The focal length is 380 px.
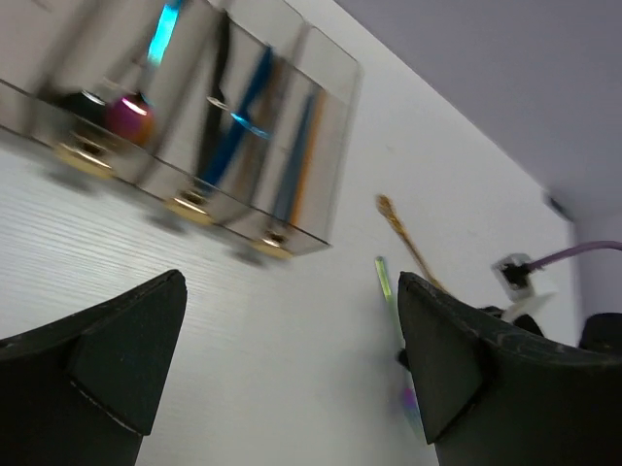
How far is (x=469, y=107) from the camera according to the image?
65.3cm

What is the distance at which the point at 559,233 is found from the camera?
0.818 m

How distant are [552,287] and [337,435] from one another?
0.809ft

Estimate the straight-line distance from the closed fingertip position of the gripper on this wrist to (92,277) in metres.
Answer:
0.202

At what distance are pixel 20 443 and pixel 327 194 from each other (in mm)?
388

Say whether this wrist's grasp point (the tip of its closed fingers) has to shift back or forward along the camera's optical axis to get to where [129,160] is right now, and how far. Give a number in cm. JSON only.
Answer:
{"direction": "forward", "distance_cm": 12.3}

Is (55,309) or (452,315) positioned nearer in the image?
(452,315)

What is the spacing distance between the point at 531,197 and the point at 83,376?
86.2 centimetres

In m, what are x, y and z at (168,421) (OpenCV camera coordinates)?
(-0.104, 0.143, 0.293)

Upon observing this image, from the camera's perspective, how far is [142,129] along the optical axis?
1.025 ft

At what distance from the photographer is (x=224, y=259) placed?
34.8 centimetres

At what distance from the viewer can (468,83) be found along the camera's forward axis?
60.7 centimetres

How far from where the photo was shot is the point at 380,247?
0.473 m

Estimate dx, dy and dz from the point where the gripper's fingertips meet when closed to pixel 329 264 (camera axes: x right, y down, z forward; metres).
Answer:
(0.034, 0.014, 0.270)

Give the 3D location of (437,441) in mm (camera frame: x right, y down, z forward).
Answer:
(37, 57, 104)

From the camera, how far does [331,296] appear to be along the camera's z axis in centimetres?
41.3

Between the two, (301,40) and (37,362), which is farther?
(301,40)

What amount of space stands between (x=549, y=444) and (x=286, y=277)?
328mm

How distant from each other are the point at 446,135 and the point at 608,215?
0.536 metres

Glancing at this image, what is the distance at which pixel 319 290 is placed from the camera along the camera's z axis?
1.326 feet

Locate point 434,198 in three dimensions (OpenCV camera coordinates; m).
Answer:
(0.195, -0.057, 0.565)

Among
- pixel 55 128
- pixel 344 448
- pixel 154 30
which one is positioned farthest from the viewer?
pixel 344 448

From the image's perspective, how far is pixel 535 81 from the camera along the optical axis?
57.9 centimetres

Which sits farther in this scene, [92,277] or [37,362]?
[92,277]

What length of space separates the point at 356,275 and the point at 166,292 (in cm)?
32.9

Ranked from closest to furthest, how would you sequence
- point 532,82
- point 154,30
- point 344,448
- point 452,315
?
point 452,315 → point 154,30 → point 344,448 → point 532,82

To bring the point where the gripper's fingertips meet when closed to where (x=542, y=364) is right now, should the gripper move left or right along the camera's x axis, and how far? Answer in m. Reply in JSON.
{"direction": "right", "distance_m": 0.042}
